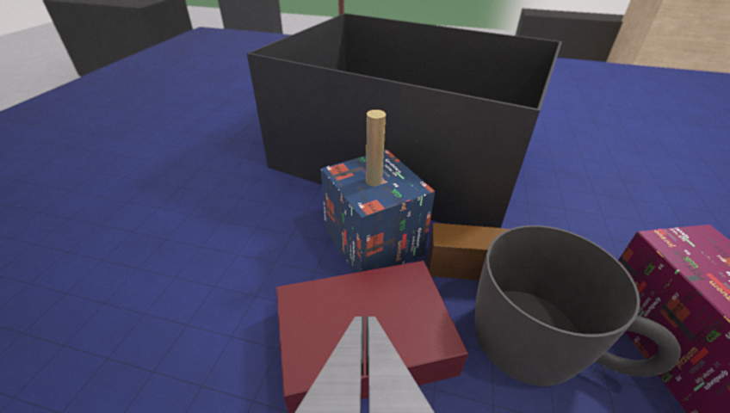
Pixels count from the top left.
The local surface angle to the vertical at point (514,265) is 5 deg.
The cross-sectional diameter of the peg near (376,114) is 0.5 inches.
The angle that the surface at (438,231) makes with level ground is 0 deg.
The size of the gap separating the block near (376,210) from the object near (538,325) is 2.5 inches.
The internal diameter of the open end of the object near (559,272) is 3.5 inches.
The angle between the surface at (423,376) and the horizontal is 90 deg.
